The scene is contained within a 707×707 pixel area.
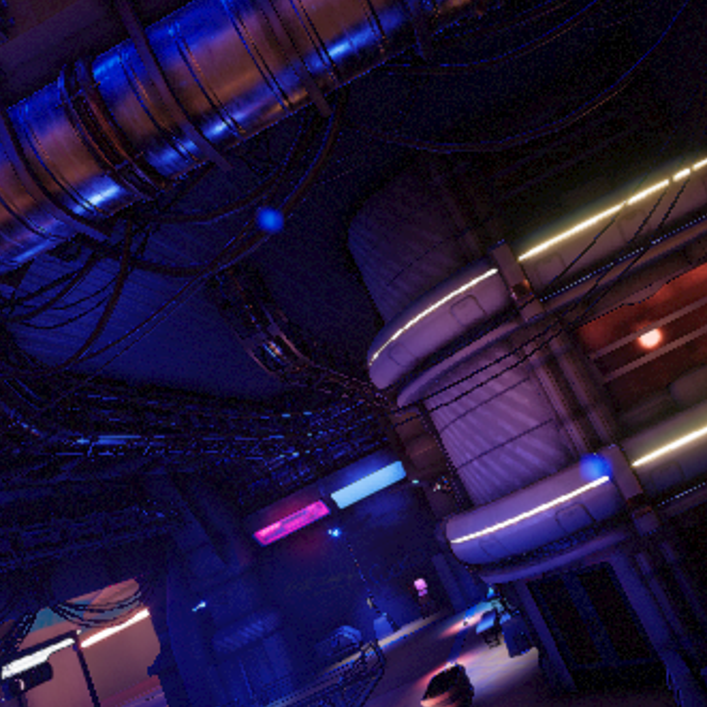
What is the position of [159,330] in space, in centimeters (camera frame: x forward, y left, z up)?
(1952, 530, 70)

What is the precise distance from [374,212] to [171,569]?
1140 inches

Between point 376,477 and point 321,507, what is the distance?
140 inches

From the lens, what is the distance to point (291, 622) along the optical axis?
37978 millimetres

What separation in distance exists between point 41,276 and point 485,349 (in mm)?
9367

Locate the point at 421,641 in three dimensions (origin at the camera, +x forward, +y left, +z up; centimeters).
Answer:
(3035, -315, -1258)

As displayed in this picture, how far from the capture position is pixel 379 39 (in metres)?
8.25

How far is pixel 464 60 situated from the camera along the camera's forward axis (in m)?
13.3

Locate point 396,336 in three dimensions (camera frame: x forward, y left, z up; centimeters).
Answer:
(1555, -104, 42)

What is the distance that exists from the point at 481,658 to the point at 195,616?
19106 mm

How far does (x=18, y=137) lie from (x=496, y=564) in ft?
40.6

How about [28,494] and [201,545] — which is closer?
[28,494]

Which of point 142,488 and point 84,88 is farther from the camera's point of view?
point 142,488

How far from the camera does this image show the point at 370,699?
2496 cm

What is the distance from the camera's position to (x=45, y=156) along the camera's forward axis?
336 inches

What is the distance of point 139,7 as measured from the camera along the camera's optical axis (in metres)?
8.74

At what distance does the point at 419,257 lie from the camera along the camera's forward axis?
52.1 ft

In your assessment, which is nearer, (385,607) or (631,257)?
(631,257)

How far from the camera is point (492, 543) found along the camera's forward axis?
569 inches

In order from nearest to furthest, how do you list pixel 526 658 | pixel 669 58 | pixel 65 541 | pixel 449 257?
pixel 669 58 → pixel 449 257 → pixel 526 658 → pixel 65 541

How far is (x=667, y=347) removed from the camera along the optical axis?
14.0 meters

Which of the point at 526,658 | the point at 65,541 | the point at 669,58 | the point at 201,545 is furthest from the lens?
the point at 201,545

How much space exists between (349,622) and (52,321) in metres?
27.1
